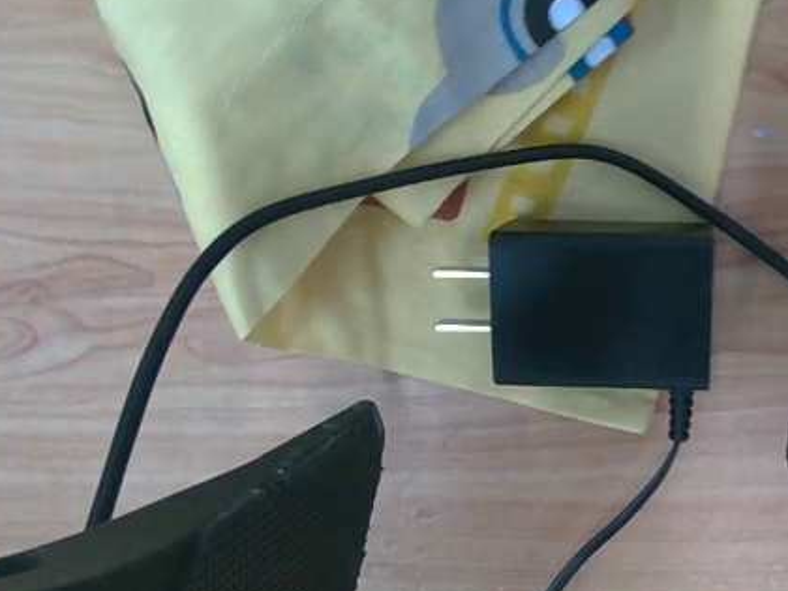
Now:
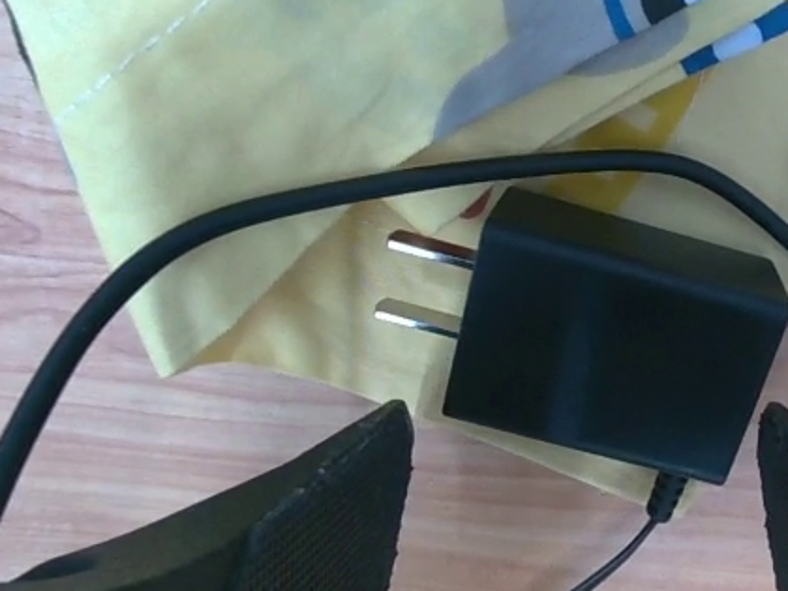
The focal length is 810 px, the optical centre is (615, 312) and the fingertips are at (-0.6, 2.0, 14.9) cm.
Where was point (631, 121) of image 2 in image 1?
[554, 128]
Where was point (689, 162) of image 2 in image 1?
[598, 148]
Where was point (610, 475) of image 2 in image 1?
[624, 415]
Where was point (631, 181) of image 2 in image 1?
[565, 170]
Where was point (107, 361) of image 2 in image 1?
[204, 370]
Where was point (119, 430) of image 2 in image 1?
[213, 426]
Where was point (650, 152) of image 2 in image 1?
[568, 145]
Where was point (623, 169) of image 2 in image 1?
[551, 159]
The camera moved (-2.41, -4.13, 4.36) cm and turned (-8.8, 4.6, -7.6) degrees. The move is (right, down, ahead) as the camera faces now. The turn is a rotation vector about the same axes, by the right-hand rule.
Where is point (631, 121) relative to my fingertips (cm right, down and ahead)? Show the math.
Same point in image 1: (554, 128)
Lens distortion: small
Corrected for the turn = (554, 128) rotated by (8.8, -4.6, 7.6) degrees = (518, -22)
Shift in y = -22 - 121 = -143 px
Pixels from centre = -22 - 312 = -334 px
Depth = (focal length * move down - pixels from centre * move ahead) / shift = (810 * (-4.13) - (-334) * 4.36) / (-143) = (-3345.3 - (-1456.24)) / (-143) = -1889.06 / (-143) = 13.2 cm
Right of the camera = (x - centre x) * depth / focal length = (631 - 615) * 13.2 / 810 = 0.3 cm
Down from the camera = (y - centre y) * depth / focal length = (121 - 312) * 13.2 / 810 = -3.1 cm
Offset = (right, down, depth) - fingertips = (0.3, -3.1, 13.2) - (-0.6, 2.0, 14.9) = (0.9, -5.1, -1.7) cm
Between the fingers? no
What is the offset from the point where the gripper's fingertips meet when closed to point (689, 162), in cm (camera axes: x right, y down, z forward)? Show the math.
Same point in image 1: (598, 148)
Lens distortion: small
Corrected for the turn = (598, 148) rotated by (8.8, -4.6, 7.6) degrees = (562, 7)
Shift in y = 7 - 162 = -155 px
Pixels from centre = 7 - 312 = -305 px
Depth = (focal length * move down - pixels from centre * move ahead) / shift = (810 * (-4.13) - (-305) * 4.36) / (-155) = (-3345.3 - (-1329.8)) / (-155) = -2015.5 / (-155) = 13.0 cm
Right of the camera = (x - centre x) * depth / focal length = (689 - 615) * 13.0 / 810 = 1.2 cm
Down from the camera = (y - centre y) * depth / focal length = (162 - 312) * 13.0 / 810 = -2.4 cm
Offset = (right, down, depth) - fingertips = (1.2, -2.4, 13.0) - (-0.6, 2.0, 14.9) = (1.8, -4.4, -1.9) cm
Between the fingers? no
